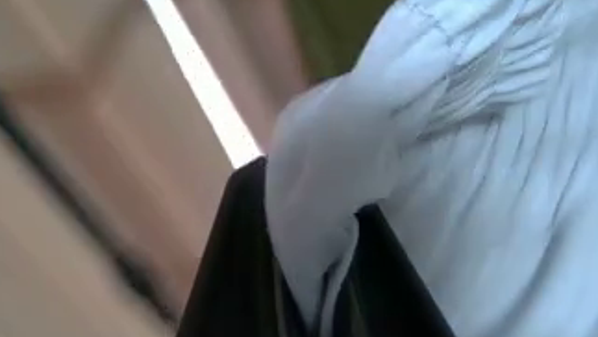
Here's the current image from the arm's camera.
Need depth of the surface at <206, 6> from the camera.
Around 59.9 cm.
Need depth of the surface at <99, 174> from the camera.
Around 68.7 cm.
Need depth of the surface at <221, 65> from the camera.
Around 64.0 cm.
Need depth of the surface at <199, 147> from the camera.
Around 70.0 cm.
